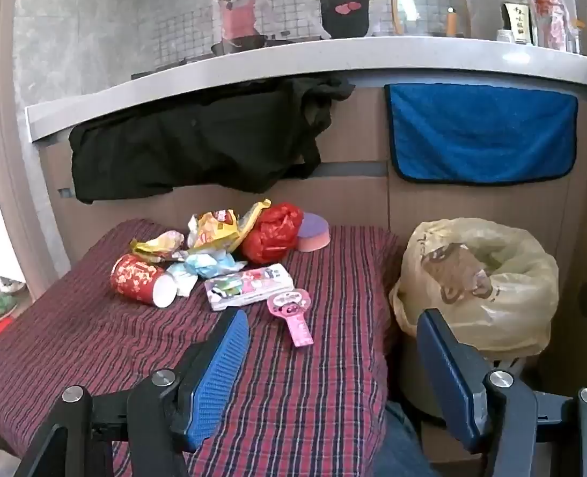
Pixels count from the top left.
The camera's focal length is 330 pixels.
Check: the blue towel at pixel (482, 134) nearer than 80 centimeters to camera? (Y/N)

Y

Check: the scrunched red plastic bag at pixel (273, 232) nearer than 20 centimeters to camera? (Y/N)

N

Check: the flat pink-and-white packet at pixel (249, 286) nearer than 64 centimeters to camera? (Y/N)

Y

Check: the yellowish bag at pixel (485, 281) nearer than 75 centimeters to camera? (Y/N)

Y

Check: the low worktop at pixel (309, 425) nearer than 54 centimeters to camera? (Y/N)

Y

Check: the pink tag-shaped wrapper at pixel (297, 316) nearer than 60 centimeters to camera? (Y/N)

Y

